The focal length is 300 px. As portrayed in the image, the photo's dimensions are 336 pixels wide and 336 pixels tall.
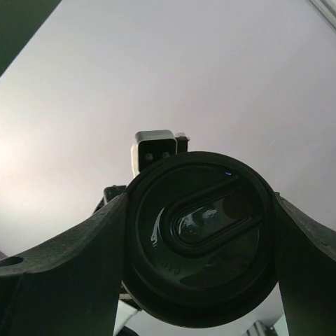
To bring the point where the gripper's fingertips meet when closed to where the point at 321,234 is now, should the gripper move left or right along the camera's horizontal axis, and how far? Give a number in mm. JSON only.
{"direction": "right", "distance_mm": 32}

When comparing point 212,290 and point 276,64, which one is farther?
point 276,64

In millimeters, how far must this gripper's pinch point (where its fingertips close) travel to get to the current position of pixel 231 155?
644

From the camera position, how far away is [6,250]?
82.4 cm

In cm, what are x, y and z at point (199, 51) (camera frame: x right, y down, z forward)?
(7.9, -28.2, 72.9)

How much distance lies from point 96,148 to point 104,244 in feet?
2.284

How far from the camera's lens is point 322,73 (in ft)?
2.393

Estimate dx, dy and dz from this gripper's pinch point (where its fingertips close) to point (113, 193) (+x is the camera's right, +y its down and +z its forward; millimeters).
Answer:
(-70, 8, 157)

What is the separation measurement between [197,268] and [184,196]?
34mm

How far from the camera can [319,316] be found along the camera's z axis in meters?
0.077

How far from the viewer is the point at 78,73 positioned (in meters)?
0.744

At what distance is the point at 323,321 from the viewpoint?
7.4cm

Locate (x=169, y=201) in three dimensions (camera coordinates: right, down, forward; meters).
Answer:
(0.001, 0.016, 0.147)

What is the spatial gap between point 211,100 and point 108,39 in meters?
0.283

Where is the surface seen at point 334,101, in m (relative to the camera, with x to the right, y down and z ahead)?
(0.434, -0.175, 0.740)

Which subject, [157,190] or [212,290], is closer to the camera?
[212,290]

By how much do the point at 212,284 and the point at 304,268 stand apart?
51 mm

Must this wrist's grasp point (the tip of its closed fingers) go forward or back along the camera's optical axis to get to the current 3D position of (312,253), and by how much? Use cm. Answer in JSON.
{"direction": "back", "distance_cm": 6.7}

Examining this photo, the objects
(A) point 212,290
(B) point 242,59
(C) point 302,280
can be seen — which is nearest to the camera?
(C) point 302,280

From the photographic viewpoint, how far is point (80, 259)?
0.269 feet

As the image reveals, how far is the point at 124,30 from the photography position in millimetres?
725

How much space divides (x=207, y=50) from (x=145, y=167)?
0.504 m

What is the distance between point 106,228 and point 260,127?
2.344 feet

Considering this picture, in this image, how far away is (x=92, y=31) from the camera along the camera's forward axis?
0.727 m

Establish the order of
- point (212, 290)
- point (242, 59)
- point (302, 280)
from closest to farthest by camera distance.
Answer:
point (302, 280), point (212, 290), point (242, 59)

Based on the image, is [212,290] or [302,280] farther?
[212,290]

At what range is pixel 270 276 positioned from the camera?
131 mm
